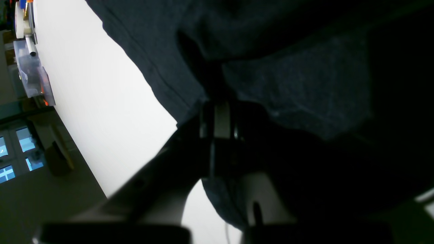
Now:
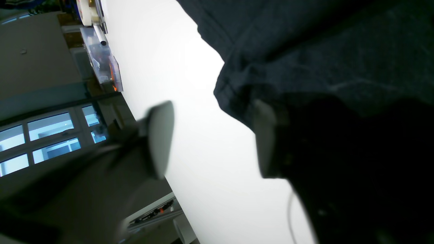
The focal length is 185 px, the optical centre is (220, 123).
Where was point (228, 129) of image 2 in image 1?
[144, 127]
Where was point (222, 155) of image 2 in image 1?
[145, 156]
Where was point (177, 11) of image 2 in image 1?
[89, 18]
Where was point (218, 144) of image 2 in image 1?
[140, 145]
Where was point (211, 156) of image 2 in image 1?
[138, 160]
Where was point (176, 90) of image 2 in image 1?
[101, 96]
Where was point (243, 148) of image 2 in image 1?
[157, 144]
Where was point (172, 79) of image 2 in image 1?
[96, 85]
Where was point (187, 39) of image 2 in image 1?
[100, 43]
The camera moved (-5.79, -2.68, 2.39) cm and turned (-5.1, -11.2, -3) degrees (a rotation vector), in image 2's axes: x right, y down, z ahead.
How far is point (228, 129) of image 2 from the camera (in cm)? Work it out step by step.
In image 1: (144, 127)
Lens distortion: small
Corrected for the turn = (144, 127) rotated by (5.1, 11.2, 3) degrees = (184, 108)
Shift in x = 184 - 228 = -44 px
Pixels from centre = 184 - 220 = -36 px
Depth = (focal length × move right - pixels from centre × move ahead) / shift = (185 × (-5.79) - (-36) × 2.39) / (-44) = (-1071.15 - (-86.04)) / (-44) = -985.11 / (-44) = 22.4 cm
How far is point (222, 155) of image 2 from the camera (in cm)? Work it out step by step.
In image 1: (145, 156)
Lens distortion: small
Corrected for the turn = (145, 156) rotated by (5.1, 11.2, 3) degrees = (184, 135)
Shift in x = 184 - 222 = -38 px
Pixels from centre = 184 - 220 = -36 px
Depth = (focal length × move right - pixels from centre × move ahead) / shift = (185 × (-5.79) - (-36) × 2.39) / (-38) = (-1071.15 - (-86.04)) / (-38) = -985.11 / (-38) = 25.9 cm
